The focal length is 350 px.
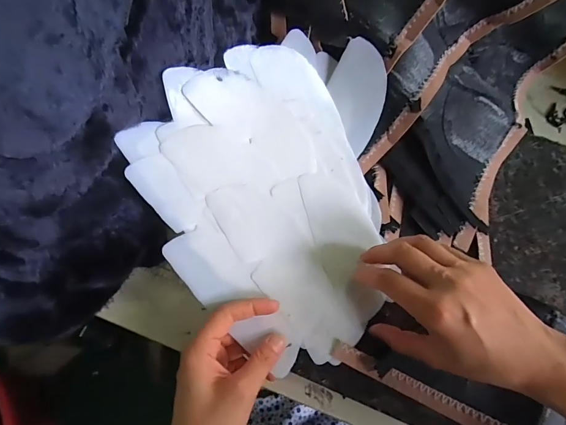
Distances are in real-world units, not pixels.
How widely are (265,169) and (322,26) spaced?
154 millimetres

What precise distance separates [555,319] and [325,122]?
0.285 meters

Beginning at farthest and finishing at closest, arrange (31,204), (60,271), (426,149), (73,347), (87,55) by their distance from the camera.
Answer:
(73,347)
(426,149)
(60,271)
(31,204)
(87,55)

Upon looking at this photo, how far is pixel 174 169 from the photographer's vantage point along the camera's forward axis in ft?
1.037

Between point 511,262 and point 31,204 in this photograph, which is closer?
point 31,204

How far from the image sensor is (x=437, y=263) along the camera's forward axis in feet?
0.933

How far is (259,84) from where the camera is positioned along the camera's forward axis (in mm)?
344

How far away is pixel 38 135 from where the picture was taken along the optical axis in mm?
260

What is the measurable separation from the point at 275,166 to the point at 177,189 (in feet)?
0.321

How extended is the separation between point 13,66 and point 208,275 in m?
0.215

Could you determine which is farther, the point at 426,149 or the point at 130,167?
the point at 426,149

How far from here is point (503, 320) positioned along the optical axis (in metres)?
0.261

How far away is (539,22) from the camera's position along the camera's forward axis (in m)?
0.429

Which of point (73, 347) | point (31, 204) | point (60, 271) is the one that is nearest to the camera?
point (31, 204)

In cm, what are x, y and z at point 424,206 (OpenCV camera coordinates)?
(15.1, -0.6, 38.3)

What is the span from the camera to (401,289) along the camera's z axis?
27.9 centimetres

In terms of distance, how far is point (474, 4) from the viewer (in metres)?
0.371

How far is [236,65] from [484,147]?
0.286 meters

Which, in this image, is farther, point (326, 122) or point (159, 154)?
point (326, 122)

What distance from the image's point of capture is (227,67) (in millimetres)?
328

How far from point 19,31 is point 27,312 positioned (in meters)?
0.235

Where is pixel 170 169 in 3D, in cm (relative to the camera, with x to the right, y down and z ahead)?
(-10.2, -3.8, 31.5)

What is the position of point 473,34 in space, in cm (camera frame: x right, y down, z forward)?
(20.9, -19.5, 39.4)
